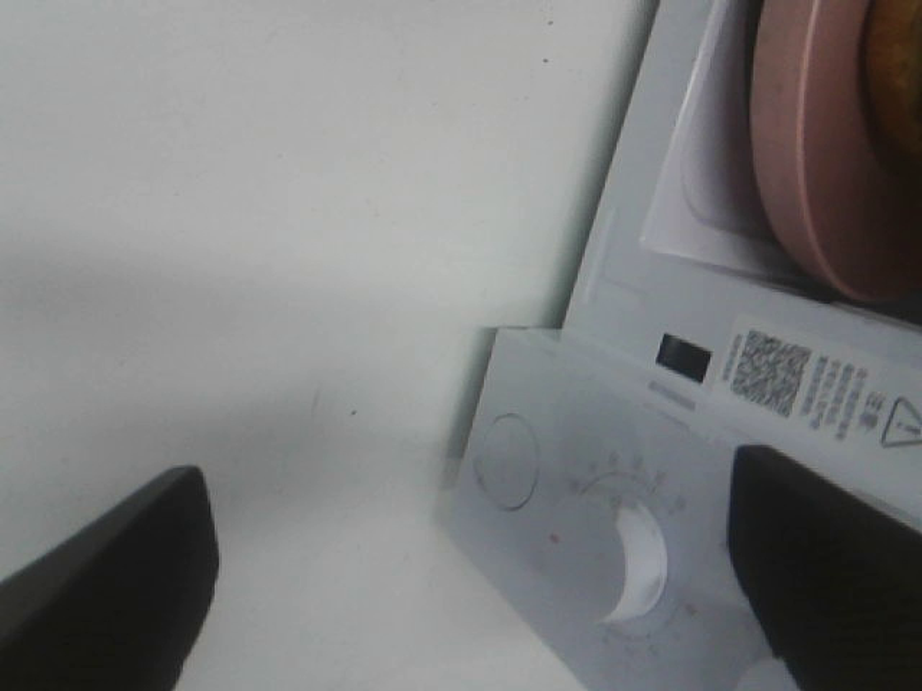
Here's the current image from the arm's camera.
- my fingertips and the burger seen at (902, 56): how far apart? Round it.
- approximately 27 cm
